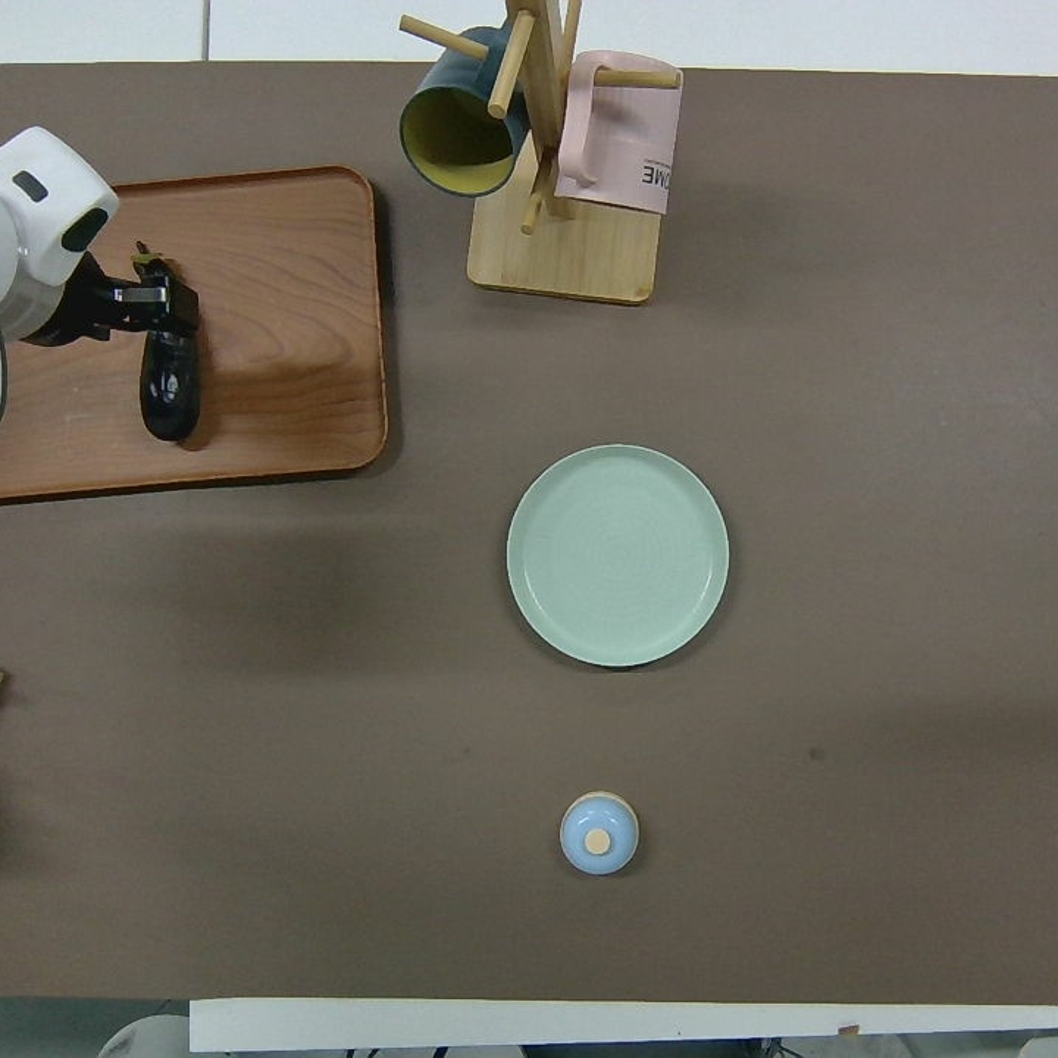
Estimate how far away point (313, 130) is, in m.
0.88
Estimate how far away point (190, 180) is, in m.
0.87
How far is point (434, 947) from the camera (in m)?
0.82
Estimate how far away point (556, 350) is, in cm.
87.0
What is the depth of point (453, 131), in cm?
74.1
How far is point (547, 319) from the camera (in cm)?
87.4
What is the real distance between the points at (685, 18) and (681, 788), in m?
0.67
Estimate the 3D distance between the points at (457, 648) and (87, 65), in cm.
61.0
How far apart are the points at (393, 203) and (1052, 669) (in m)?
0.69
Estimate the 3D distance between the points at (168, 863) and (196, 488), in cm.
30.6
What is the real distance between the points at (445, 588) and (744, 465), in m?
0.27
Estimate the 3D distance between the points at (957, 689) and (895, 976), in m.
0.24
